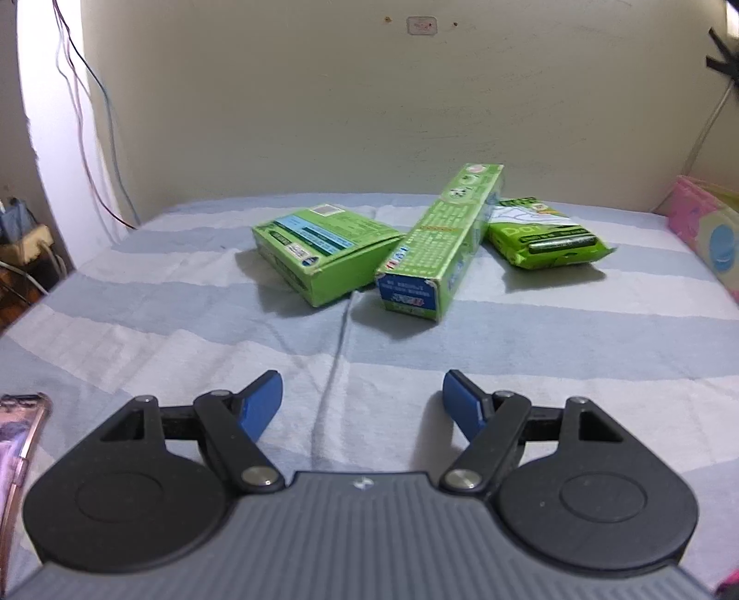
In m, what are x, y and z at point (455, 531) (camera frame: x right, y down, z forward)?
(0.016, 0.039, 0.048)

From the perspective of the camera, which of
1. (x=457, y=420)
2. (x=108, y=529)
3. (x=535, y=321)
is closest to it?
(x=108, y=529)

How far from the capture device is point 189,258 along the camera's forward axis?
11.66 inches

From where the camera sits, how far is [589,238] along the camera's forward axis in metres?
0.218

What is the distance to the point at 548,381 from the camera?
15.2 centimetres

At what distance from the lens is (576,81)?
0.276 metres

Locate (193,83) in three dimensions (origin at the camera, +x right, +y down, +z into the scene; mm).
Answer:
(-224, -290, 347)

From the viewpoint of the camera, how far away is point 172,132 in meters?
0.392

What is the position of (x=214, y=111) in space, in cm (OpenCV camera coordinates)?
(-19.3, -25.0, 37.1)

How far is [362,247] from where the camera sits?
21.0 cm

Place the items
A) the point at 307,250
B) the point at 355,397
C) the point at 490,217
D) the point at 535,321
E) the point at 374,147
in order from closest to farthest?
the point at 355,397 → the point at 535,321 → the point at 307,250 → the point at 490,217 → the point at 374,147

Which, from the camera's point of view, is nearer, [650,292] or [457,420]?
[457,420]

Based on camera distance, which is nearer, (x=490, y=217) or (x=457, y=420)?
(x=457, y=420)

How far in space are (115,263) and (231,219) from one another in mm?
148

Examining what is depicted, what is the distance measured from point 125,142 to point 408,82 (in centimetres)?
43.2

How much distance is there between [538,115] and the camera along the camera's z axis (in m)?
0.314

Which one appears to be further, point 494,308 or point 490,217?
point 490,217

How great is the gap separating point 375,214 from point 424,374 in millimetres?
220

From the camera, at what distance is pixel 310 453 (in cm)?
13.6

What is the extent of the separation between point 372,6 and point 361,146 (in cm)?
17.5

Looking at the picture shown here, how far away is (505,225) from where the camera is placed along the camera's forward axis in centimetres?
25.2

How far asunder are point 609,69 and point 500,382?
39.1 centimetres

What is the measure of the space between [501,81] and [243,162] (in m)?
0.334
